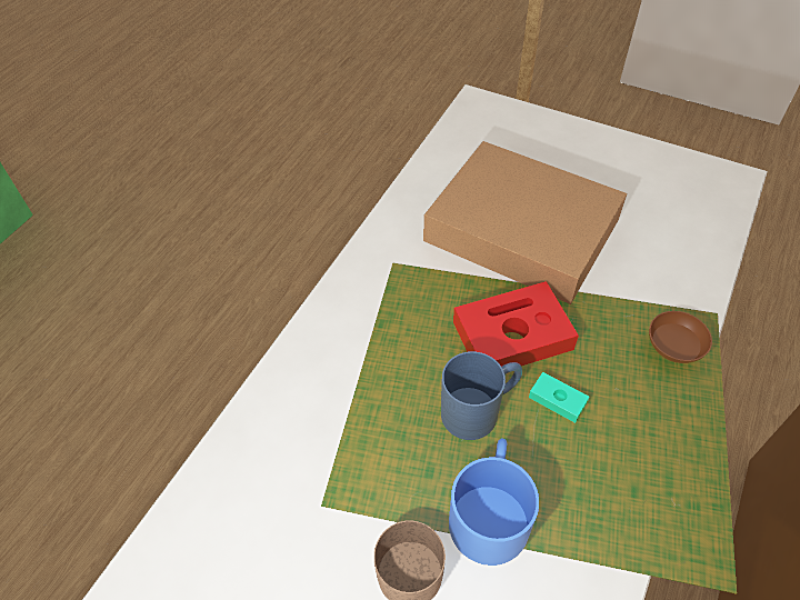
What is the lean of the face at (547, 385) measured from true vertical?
90 degrees
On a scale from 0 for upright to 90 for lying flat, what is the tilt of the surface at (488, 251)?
0 degrees
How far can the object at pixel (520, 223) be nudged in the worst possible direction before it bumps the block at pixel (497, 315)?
0.6 centimetres
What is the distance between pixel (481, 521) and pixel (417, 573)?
8.9 centimetres
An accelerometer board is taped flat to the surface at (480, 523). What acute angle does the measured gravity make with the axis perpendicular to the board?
0 degrees
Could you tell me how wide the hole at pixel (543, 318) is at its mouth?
2.1 centimetres
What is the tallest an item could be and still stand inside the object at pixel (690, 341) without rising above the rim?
1.6 centimetres
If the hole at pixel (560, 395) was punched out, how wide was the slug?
1.6 centimetres
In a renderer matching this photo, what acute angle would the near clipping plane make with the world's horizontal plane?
37 degrees
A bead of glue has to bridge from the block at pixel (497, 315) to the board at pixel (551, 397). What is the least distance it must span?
2.5 centimetres
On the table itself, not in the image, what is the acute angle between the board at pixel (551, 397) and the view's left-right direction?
34 degrees
